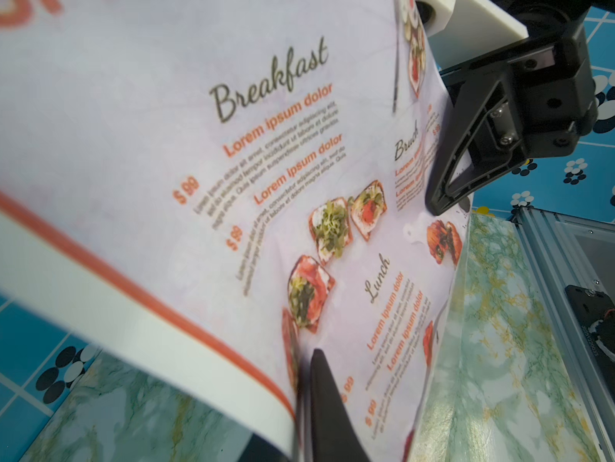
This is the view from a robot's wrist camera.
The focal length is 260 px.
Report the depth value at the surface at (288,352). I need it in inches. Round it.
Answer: Its depth is about 3 in.
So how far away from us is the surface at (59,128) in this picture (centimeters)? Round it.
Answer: Roughly 4 cm from the viewpoint.
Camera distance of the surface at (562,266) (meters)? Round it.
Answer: About 0.57 m from the camera.
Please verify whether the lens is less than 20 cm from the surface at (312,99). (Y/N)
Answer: Y
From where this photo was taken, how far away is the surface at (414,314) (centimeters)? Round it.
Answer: 15 cm or so.
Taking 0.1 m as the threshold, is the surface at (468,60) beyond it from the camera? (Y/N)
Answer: Y
